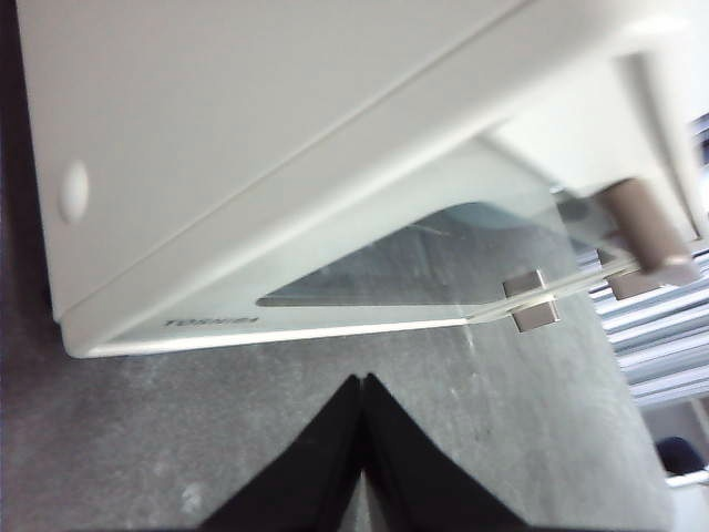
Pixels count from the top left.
the oven at (222, 112) camera depth: 0.119 meters
pixel (165, 495) distance from viewpoint: 0.205 meters
depth to pixel (199, 466): 0.221 meters
closest between pixel (451, 51) and pixel (543, 381): pixel (451, 51)
shallower of pixel (17, 100) and pixel (11, 351): pixel (11, 351)
